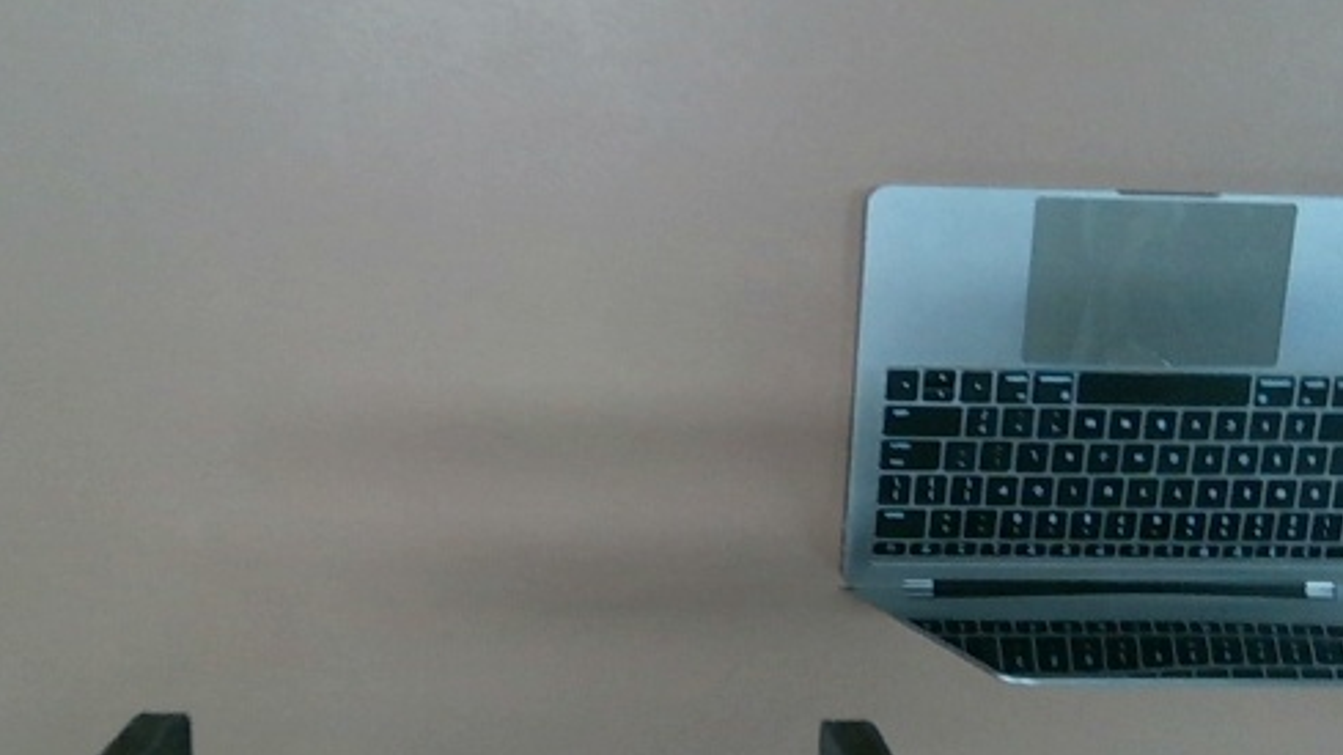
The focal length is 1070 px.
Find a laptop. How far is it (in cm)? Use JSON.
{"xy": [1138, 435], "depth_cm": 54.6}
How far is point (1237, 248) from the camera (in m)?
0.532
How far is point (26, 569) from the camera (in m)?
0.547
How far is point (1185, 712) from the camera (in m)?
0.580
